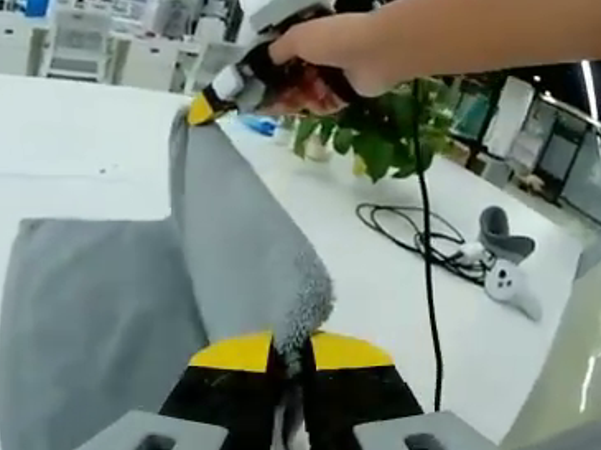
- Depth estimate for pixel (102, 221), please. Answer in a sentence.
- The depth of pixel (102, 221) is 38.4 cm.
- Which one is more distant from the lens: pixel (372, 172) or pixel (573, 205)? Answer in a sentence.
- Out of pixel (372, 172) and pixel (573, 205), the one further from the camera is pixel (573, 205).
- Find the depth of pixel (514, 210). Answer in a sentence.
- The distance between the lens and pixel (514, 210) is 128.6 cm.
